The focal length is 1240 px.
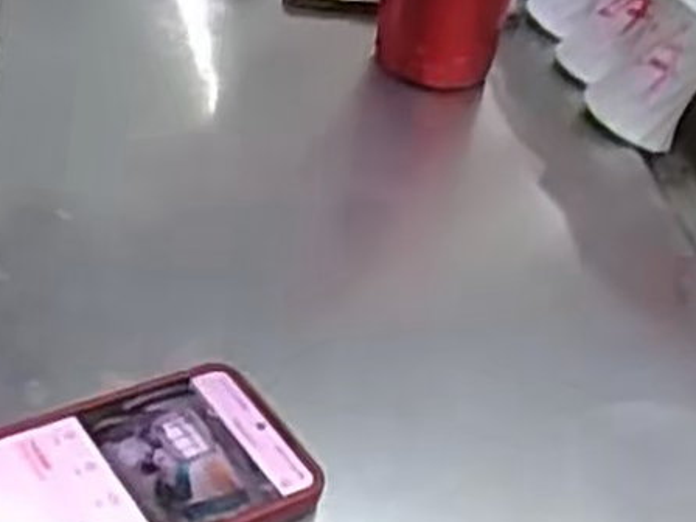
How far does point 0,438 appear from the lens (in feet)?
1.502

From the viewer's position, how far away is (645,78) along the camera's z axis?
2.527 ft

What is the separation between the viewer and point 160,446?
1.553 feet

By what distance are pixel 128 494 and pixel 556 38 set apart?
54.8cm

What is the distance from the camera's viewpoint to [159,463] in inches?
18.41

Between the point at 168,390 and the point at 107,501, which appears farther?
the point at 168,390

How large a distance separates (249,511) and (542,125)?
18.61 inches

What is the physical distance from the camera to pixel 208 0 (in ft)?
3.850

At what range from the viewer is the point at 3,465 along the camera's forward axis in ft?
1.489

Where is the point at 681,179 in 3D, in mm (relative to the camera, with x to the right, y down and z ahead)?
(211, -51, 807)

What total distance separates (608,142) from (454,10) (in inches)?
4.99

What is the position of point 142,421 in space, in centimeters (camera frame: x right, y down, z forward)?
(-8.1, 6.4, 48.3)

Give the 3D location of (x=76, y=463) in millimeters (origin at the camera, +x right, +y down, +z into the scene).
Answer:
(-102, 76, 457)

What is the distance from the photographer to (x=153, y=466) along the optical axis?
1.529ft

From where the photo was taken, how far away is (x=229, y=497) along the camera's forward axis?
1.509 feet

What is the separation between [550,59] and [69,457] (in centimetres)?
52.5

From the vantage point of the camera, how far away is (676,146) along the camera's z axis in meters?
0.794

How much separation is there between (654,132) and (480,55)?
12.3cm
